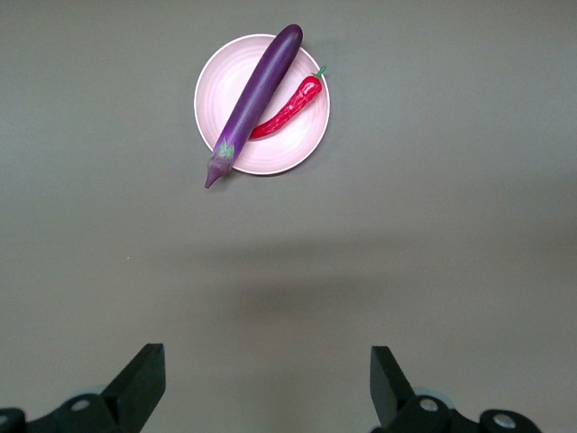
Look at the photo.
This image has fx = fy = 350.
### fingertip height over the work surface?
396 mm

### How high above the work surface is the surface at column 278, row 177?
0 mm

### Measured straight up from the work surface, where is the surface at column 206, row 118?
15 mm

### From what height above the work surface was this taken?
548 mm

